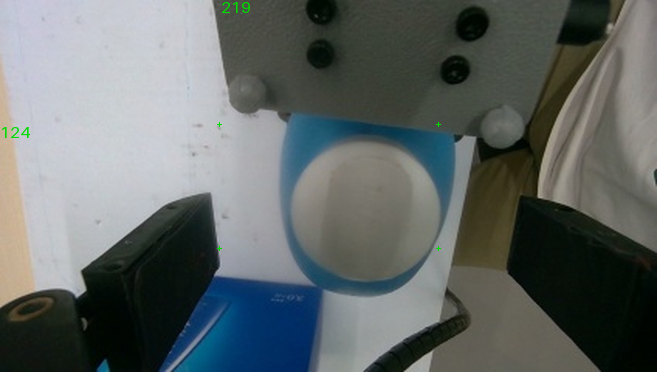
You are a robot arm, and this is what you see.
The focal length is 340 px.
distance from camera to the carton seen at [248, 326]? Its depth is about 12.5 inches.
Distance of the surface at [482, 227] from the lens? Estimated at 18.5 inches.
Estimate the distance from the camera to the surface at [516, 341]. The camera is 46.1 inches from the surface at [516, 341].
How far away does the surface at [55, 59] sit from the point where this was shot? Close to 13.8 inches.
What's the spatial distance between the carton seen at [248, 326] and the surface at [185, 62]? roughly 10.6 inches
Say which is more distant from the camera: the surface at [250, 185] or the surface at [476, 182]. The surface at [476, 182] is the farther one.
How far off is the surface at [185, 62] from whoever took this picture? 13.4 inches, roughly.
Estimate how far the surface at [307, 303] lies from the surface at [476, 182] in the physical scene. ~11.4 inches
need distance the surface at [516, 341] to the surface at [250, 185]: About 48.2 inches apart.
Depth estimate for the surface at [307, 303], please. I'd estimate 14.1 inches.
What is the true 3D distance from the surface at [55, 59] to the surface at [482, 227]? It's about 21.7 inches.
